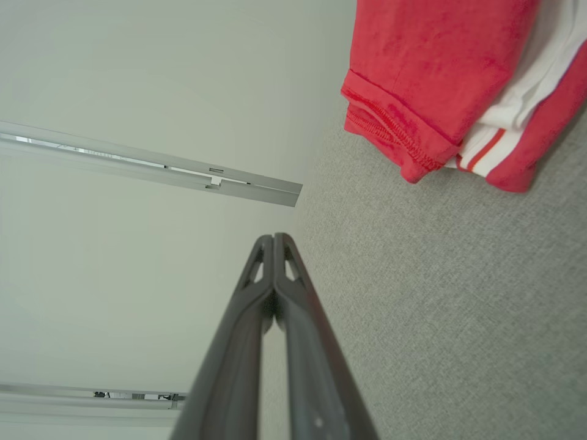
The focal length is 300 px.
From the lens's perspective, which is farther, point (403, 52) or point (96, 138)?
point (96, 138)

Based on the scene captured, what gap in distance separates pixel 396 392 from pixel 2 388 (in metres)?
1.66

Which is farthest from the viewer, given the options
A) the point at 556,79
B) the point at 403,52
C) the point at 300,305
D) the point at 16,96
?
the point at 16,96

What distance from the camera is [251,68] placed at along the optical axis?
649 millimetres

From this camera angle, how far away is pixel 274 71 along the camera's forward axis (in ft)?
2.17

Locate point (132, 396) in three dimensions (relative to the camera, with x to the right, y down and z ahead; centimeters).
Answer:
(-69.8, 76.9, 123.5)

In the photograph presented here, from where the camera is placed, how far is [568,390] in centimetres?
12.5

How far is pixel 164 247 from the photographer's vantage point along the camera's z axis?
86.1 centimetres

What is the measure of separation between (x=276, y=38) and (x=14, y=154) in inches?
26.76

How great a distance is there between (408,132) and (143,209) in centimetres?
76.4

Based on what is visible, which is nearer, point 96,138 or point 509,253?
point 509,253

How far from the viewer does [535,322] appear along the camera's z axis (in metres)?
0.14

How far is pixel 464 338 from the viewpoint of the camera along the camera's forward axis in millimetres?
168

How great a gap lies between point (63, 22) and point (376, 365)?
78.8 cm

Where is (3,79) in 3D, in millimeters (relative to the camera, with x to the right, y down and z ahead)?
(-626, -305, 569)

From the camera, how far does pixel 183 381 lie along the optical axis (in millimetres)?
1214

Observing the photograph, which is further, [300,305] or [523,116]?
[523,116]

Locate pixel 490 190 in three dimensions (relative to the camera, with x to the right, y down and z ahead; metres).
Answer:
(0.103, -0.015, 0.167)

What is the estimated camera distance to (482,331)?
0.16m

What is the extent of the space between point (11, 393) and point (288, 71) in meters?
1.64

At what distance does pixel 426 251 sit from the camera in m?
0.20

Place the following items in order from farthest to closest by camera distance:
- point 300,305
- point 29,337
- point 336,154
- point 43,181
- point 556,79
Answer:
point 29,337 → point 43,181 → point 336,154 → point 556,79 → point 300,305

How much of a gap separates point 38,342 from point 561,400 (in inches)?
54.84
